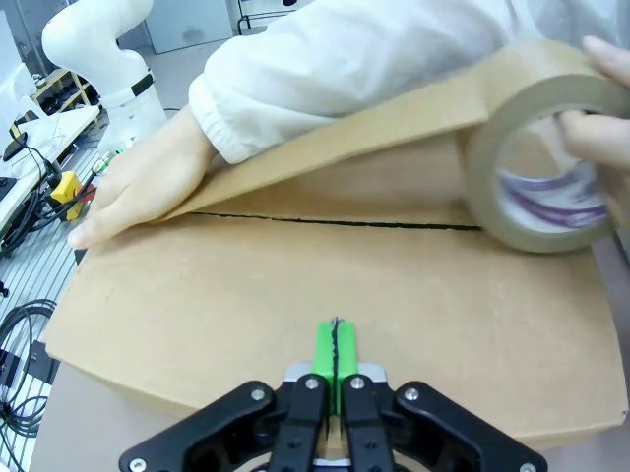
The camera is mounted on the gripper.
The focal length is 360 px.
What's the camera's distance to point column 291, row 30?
It's roughly 183 mm from the lens.
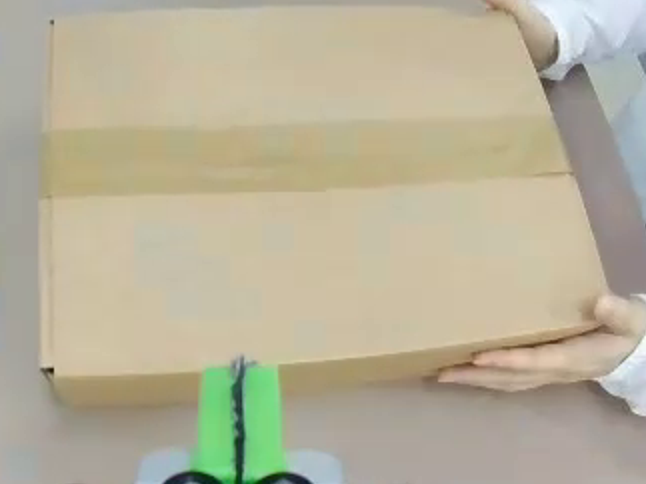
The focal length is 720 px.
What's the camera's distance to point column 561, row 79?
It's roughly 629 mm from the lens.
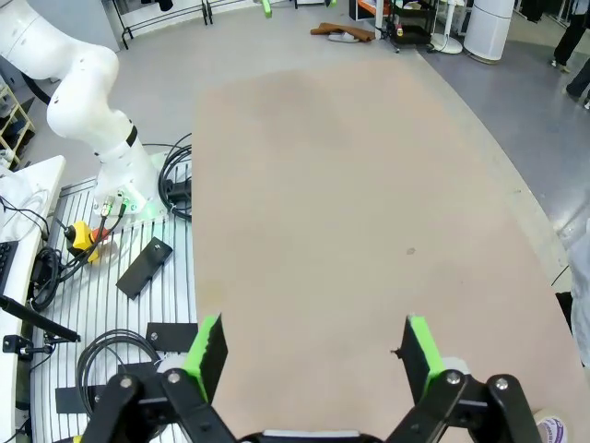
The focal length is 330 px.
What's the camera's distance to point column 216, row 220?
It's roughly 579 mm from the lens.
